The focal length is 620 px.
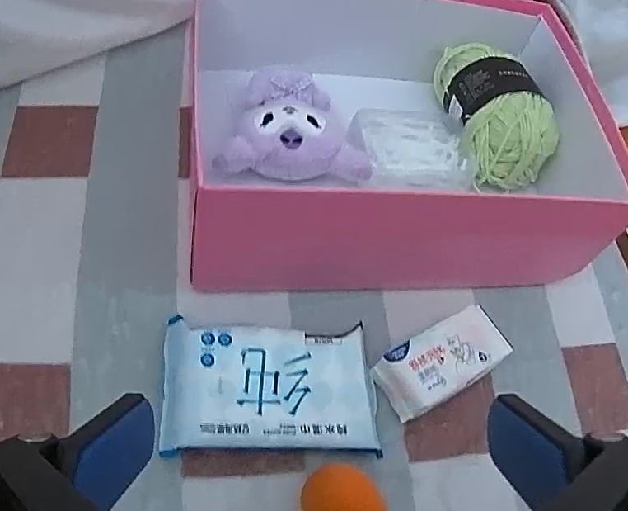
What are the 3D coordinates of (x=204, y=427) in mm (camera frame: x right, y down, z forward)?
(-59, 92, 319)

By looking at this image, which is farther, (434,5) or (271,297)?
(434,5)

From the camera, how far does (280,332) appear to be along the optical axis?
1.169ft

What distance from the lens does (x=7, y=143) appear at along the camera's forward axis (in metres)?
0.407

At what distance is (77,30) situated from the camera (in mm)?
422

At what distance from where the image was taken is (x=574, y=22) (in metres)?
0.480

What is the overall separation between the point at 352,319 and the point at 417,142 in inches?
5.74

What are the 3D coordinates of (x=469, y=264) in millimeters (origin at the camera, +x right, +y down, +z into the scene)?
(101, 6, 392)

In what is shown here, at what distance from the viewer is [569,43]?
16.89 inches

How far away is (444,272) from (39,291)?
0.260 m

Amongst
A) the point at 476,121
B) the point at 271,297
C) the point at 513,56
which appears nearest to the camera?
the point at 271,297

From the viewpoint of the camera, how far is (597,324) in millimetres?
436

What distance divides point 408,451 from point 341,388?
0.060 metres

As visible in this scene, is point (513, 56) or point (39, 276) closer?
point (39, 276)

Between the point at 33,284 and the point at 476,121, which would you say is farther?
the point at 476,121

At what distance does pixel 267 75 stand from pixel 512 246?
22.2 centimetres

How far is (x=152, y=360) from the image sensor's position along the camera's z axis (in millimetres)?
353

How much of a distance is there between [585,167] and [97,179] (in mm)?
350

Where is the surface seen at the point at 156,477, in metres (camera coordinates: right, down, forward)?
(-0.088, 0.123, 0.318)

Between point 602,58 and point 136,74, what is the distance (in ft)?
1.356

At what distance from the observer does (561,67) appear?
0.442m

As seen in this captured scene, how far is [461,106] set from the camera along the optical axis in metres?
0.460

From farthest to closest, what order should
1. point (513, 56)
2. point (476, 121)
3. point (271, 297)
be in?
point (513, 56), point (476, 121), point (271, 297)
